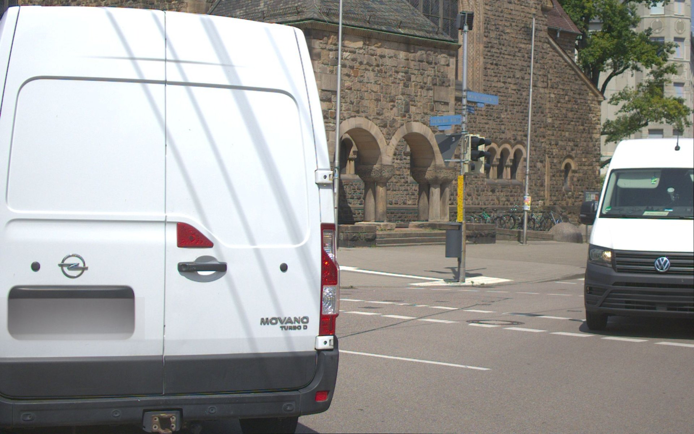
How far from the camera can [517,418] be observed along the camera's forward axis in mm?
8920

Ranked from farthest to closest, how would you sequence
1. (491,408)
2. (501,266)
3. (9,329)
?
(501,266) → (491,408) → (9,329)

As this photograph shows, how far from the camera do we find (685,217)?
15.5 m

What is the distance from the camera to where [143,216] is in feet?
20.3

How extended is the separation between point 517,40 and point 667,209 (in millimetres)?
41552

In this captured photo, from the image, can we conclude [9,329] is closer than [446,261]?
Yes

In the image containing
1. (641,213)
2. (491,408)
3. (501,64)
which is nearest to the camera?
(491,408)

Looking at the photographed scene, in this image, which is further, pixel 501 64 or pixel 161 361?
pixel 501 64

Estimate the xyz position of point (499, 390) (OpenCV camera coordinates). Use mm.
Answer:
(1286, 1468, 10309)

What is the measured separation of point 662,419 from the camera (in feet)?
29.5

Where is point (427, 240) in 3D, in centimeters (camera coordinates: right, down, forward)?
(260, 86, 3878)

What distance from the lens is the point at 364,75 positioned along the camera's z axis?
127ft

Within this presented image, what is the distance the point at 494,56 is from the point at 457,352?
43.4m

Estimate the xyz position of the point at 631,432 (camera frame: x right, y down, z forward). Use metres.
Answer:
(1.98, 1.51, 8.55)

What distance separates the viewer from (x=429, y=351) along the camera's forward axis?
1299cm

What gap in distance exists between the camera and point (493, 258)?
3198 centimetres

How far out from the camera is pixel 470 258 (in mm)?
32281

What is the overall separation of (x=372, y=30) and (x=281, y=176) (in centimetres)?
3269

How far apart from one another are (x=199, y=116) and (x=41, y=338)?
4.47 ft

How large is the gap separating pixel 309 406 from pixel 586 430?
8.98 feet

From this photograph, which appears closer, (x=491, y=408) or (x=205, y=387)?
(x=205, y=387)

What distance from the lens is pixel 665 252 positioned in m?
14.9

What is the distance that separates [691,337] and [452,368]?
14.6 ft
